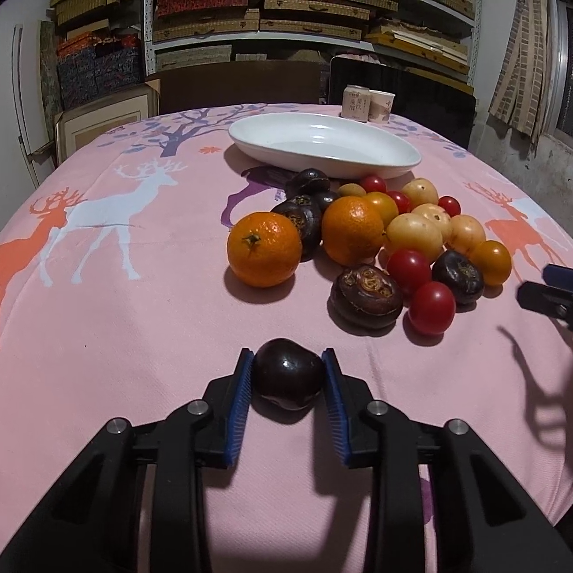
Measure the dark purple fruit @ [286, 373] to the orange fruit @ [264, 247], straight line. Use millimeters. A rough figure will do. Just the number.
=> 70
Measure the white oval plate @ [343, 148] to the paper cup @ [382, 100], straight line. Use millimeters. A rough figure will do. Just the number.
=> 317
Looking at the dark purple fruit @ [286, 373], how wide is it? Use millimeters. A rough figure will do. Just the number.
=> 30
